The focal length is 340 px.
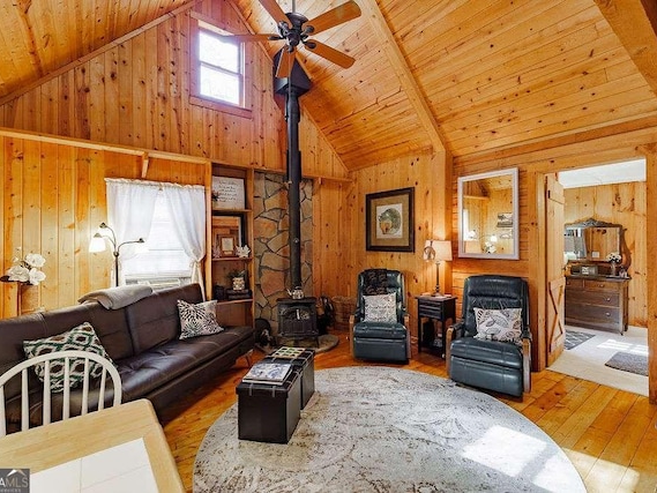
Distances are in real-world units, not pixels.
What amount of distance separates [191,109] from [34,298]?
283 centimetres

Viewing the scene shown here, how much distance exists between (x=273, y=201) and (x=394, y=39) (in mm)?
2627

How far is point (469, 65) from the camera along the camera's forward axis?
3.57m

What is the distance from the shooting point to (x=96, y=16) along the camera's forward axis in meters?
3.23

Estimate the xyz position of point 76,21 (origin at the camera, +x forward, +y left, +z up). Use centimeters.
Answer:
(307, 231, 206)

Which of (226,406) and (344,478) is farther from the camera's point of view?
(226,406)

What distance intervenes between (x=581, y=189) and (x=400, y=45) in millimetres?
4819

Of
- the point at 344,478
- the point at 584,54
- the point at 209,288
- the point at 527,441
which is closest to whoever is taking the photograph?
the point at 344,478

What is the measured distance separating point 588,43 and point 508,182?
9.23ft

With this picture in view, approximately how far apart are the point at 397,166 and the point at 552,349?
3.13m

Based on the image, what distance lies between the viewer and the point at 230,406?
2994 mm

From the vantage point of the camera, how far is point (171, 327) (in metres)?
3.48

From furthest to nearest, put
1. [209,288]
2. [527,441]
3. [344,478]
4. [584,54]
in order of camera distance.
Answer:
[209,288]
[584,54]
[527,441]
[344,478]

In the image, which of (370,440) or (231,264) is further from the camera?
(231,264)

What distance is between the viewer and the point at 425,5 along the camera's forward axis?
11.0ft

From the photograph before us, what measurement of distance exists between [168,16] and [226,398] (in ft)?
15.1

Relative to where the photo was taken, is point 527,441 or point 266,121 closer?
point 527,441

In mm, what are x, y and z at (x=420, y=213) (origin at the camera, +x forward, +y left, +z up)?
(4849, -1321, 479)

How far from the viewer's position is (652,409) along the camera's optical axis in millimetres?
2942

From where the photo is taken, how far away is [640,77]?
2890mm

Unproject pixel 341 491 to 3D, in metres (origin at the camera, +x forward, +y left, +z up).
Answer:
(1.96, -0.07, -1.43)

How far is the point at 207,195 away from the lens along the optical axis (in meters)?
4.34

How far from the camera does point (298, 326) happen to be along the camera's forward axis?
4.49 m
